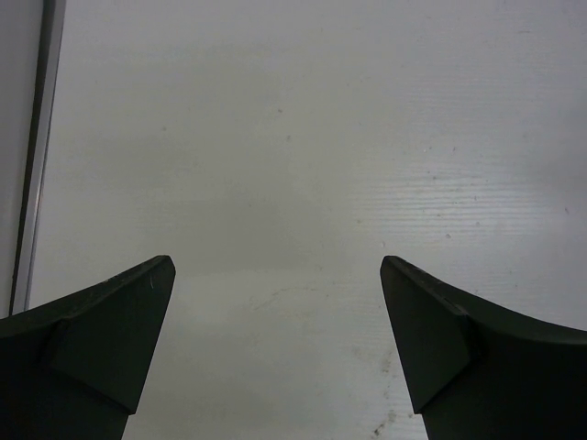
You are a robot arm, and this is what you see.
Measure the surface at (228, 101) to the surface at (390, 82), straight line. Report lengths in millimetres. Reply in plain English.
About 130 mm apart.

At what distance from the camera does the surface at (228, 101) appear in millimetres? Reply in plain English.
The depth is 290 mm.

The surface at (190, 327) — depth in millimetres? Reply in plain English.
The surface at (190, 327) sits about 270 mm away.

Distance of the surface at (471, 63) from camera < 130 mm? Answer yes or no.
no

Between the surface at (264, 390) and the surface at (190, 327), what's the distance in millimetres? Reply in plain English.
72 mm

